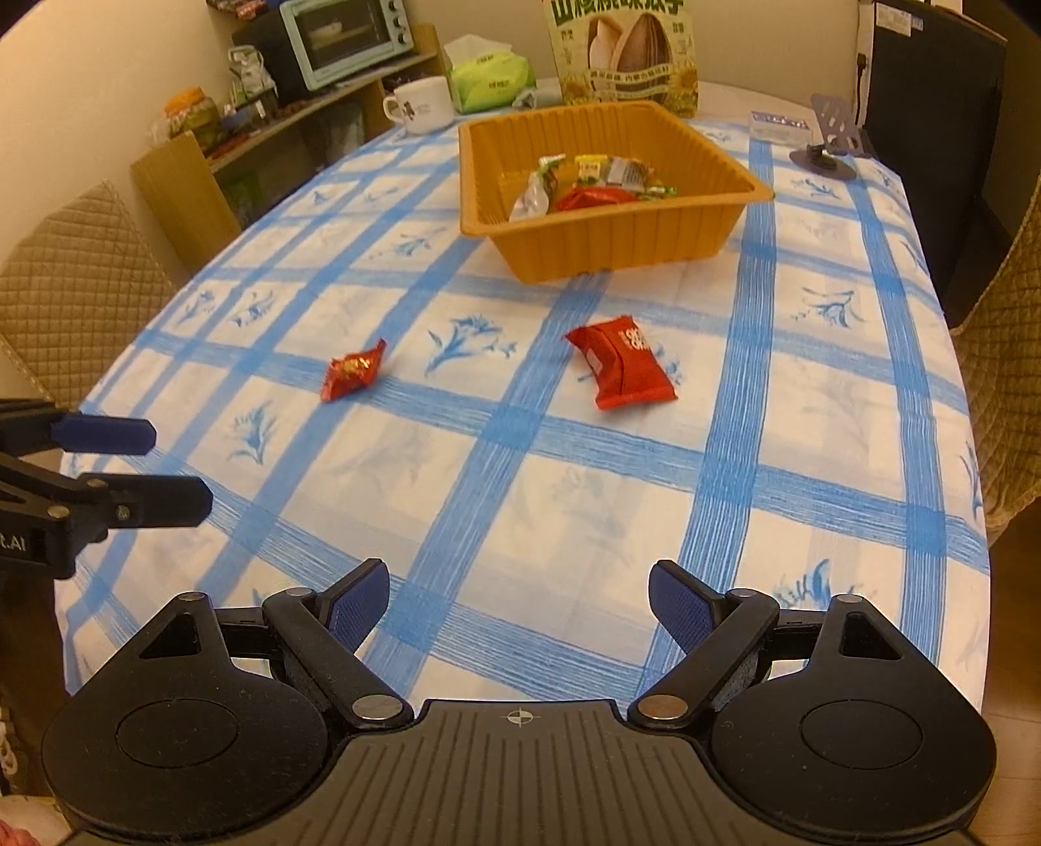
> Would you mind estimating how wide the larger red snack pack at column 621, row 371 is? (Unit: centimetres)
That'd be about 3.6 centimetres.
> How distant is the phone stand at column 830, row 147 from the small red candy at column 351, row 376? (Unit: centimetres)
About 54.1 centimetres, straight-line.
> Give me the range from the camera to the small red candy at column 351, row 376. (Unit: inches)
11.5 inches.
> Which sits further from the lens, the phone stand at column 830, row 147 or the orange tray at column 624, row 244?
The phone stand, by depth.
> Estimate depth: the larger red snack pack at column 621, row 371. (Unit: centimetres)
Somewhere near 25.2 centimetres.
